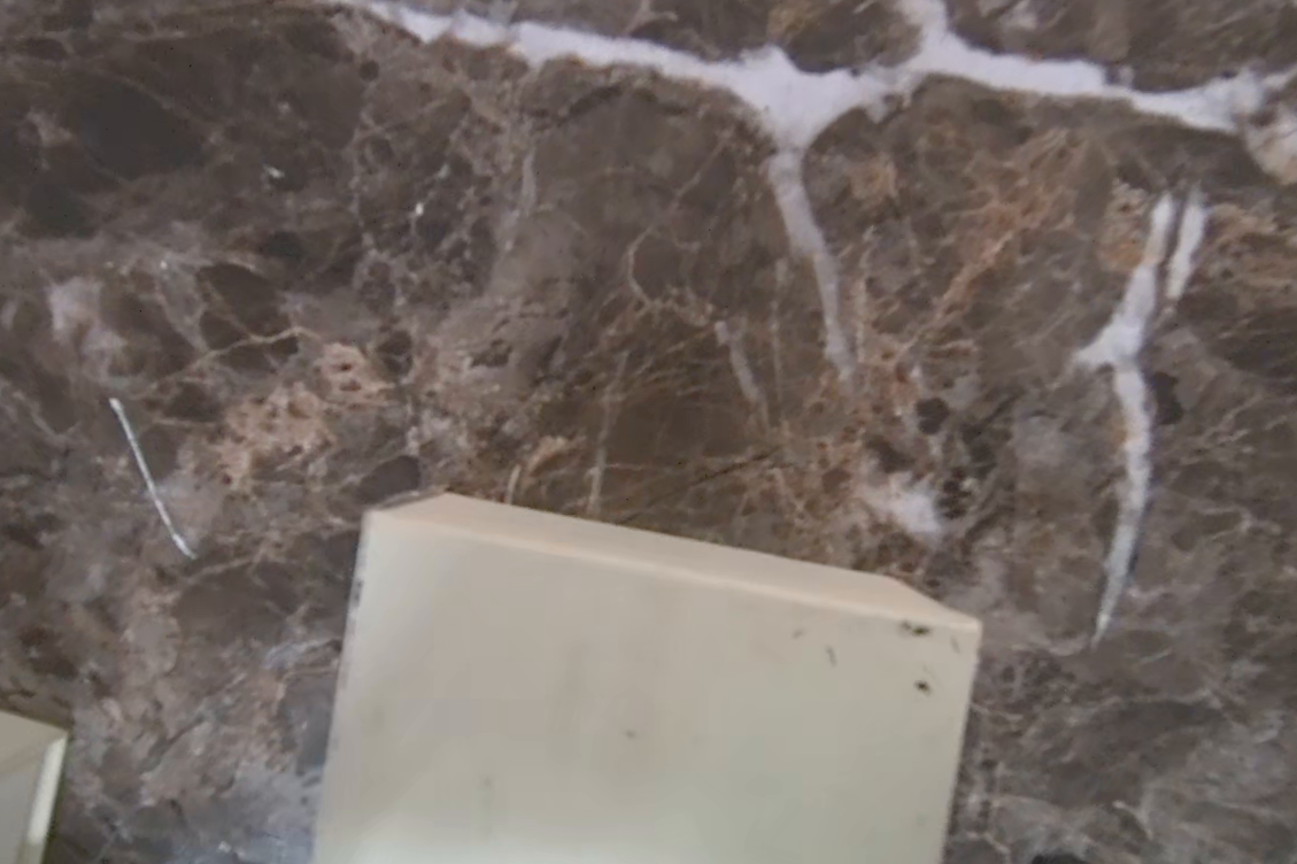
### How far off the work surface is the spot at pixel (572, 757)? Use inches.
approximately 1.4 inches

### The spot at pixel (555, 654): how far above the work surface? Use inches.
approximately 1.4 inches

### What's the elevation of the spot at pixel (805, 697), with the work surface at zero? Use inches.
approximately 1.4 inches

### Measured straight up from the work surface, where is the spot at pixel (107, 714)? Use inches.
approximately 0.0 inches

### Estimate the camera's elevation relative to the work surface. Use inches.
approximately 5.2 inches

